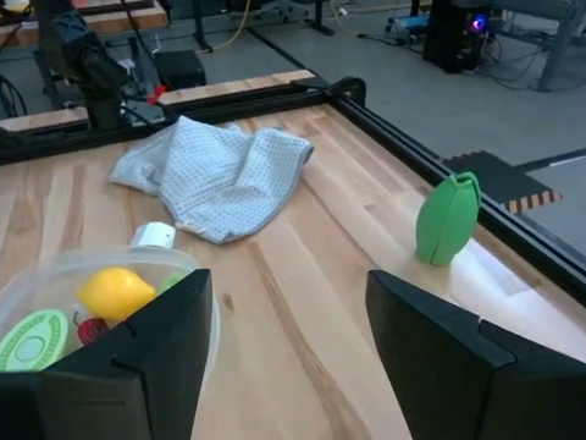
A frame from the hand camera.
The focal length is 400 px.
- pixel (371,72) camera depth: 3.432m
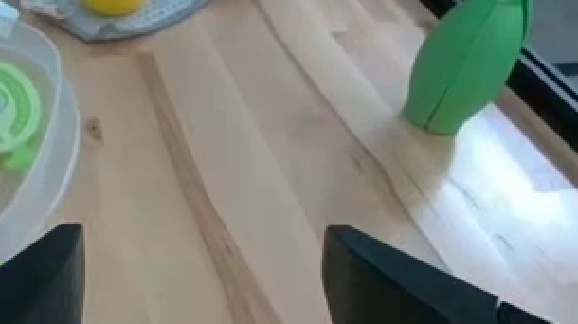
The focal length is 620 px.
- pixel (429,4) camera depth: 0.511m
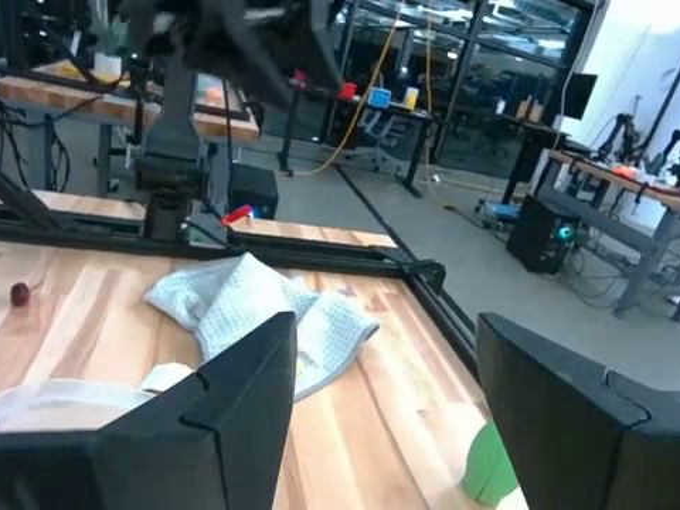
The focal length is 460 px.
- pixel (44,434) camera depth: 0.036m
